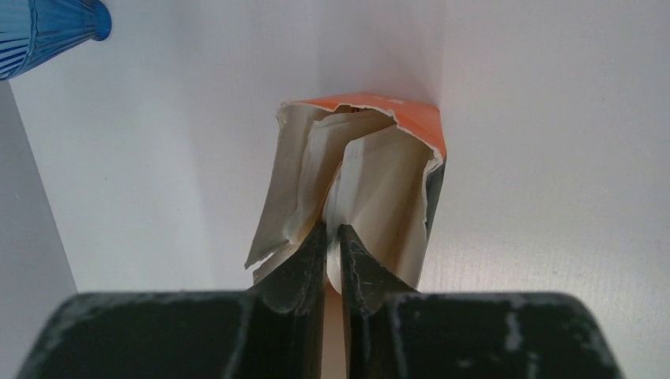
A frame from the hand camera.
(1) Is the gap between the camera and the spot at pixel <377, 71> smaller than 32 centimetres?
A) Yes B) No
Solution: A)
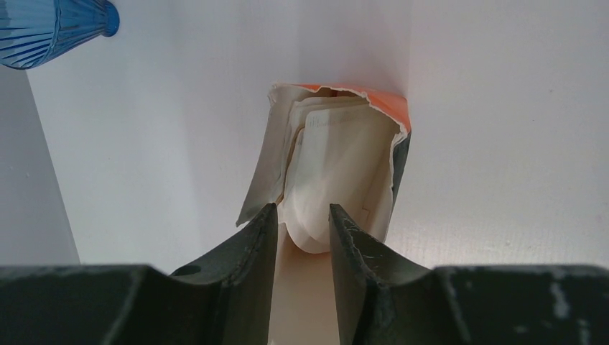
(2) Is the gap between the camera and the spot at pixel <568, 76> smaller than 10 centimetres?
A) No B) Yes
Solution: A)
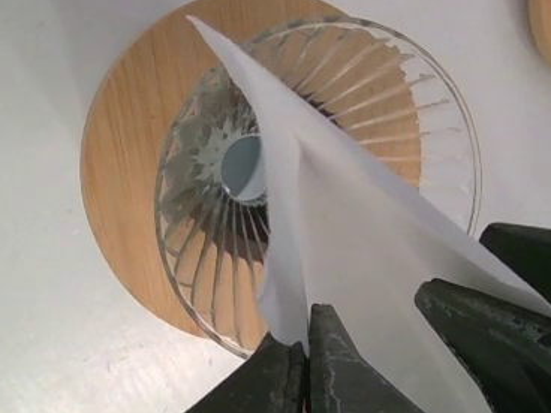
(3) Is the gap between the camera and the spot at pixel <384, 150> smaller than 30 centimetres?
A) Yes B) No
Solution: A)
